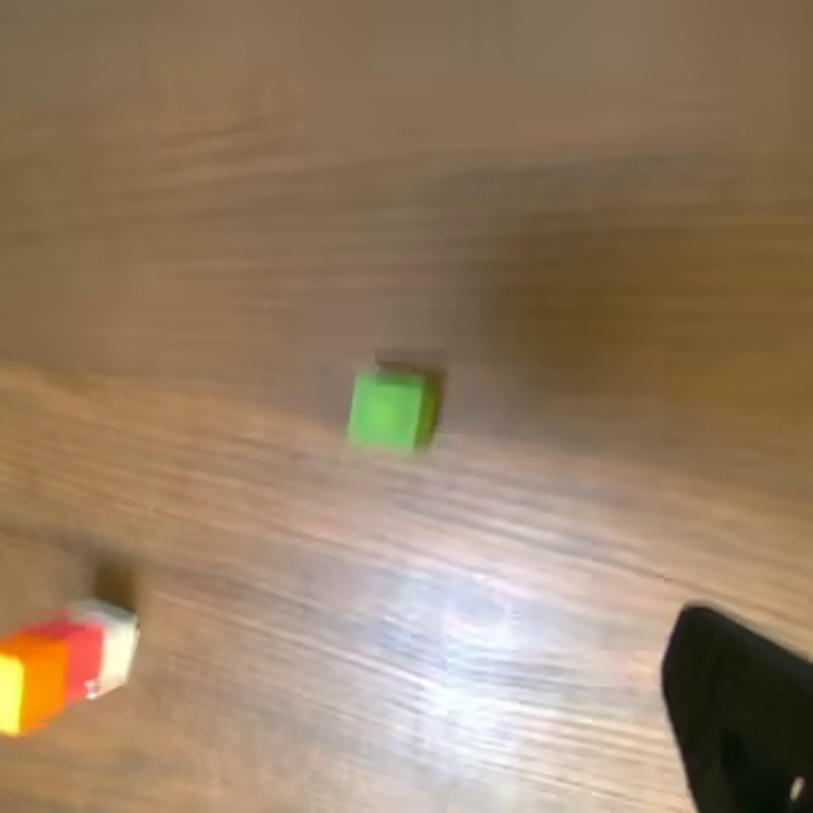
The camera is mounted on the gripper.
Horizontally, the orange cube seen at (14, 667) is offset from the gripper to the left.
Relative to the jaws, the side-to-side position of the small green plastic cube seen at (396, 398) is 2.6 cm right.
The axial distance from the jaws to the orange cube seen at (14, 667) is 10.1 cm.
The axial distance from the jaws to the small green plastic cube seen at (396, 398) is 19.5 cm.
